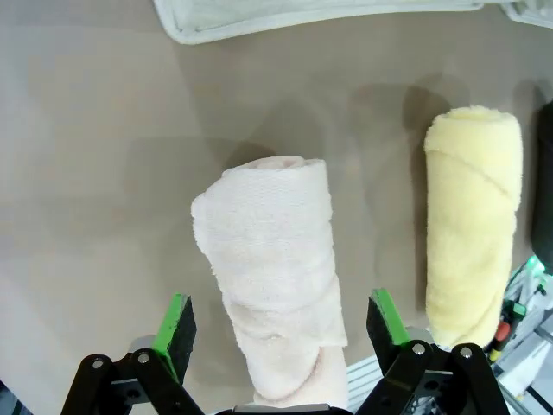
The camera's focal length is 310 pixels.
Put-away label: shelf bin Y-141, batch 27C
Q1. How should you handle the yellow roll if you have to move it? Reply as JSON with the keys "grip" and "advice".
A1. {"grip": "gentle but firm, across the middle of the roll", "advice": "It looks like soft rolled cloth, so lift it slowly and keep it level so it doesn't unroll."}

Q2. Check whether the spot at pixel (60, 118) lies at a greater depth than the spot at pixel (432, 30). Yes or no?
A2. No.

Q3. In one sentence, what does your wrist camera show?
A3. Rolled-up cloths, one whitish and one pale yellow, lie on a plain beige-grey surface, with black and green gripper fingers at the bottom, part of a white container at the top and some clutter at the lower right.

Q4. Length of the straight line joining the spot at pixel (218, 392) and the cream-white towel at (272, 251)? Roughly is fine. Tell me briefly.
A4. Just about 7 inches.

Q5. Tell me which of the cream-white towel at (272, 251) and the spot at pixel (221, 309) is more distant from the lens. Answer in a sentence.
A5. It's the spot at pixel (221, 309).

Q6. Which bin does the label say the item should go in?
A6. Bin Y-141

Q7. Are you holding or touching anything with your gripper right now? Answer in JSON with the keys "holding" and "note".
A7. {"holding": null, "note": "The fingers are open and don't appear to be gripping anything; a whitish rolled cloth lies between and ahead of them."}

